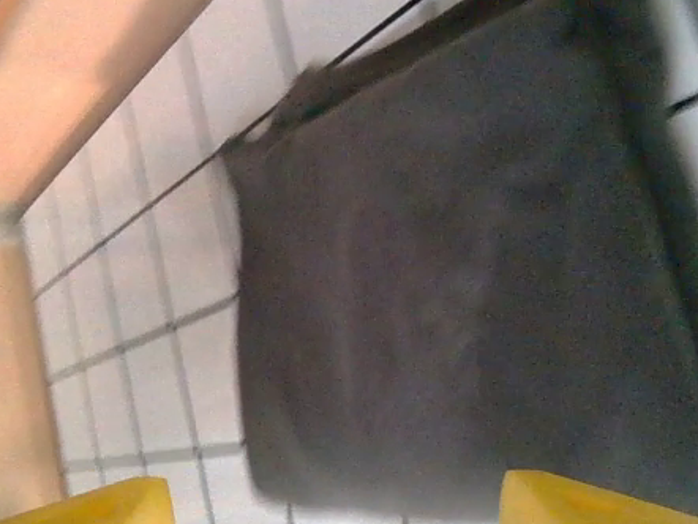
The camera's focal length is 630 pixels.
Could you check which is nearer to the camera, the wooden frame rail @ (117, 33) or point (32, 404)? That would be the wooden frame rail @ (117, 33).
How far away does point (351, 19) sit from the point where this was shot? The camera is 33.3 cm from point (351, 19).
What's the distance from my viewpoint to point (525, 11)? Somewhere near 22.3 cm.
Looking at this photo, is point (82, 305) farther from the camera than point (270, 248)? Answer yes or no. Yes
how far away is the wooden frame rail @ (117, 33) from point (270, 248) Somewhere around 23.0 cm.
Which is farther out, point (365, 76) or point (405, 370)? Point (365, 76) is farther.
